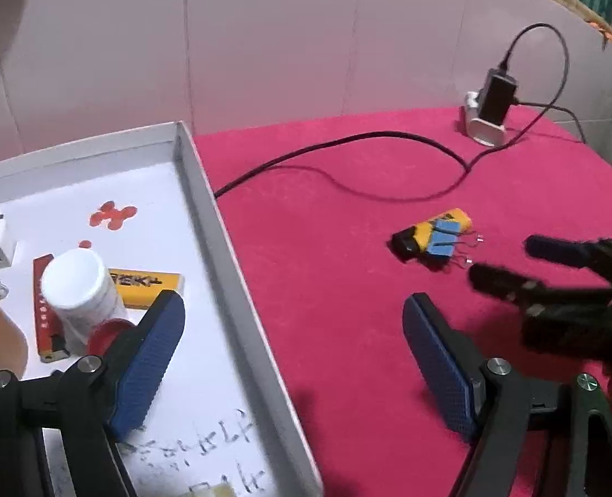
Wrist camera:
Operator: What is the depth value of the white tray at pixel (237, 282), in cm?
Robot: 17.6 cm.
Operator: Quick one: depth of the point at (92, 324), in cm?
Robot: 13.7 cm.
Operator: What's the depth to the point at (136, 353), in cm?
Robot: 8.1 cm.
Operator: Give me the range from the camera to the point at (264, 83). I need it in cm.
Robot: 33.6 cm.
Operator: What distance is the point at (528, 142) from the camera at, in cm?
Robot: 42.7 cm.
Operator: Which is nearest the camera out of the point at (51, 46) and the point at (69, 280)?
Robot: The point at (69, 280).
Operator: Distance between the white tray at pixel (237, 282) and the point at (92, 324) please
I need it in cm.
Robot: 7.8 cm.
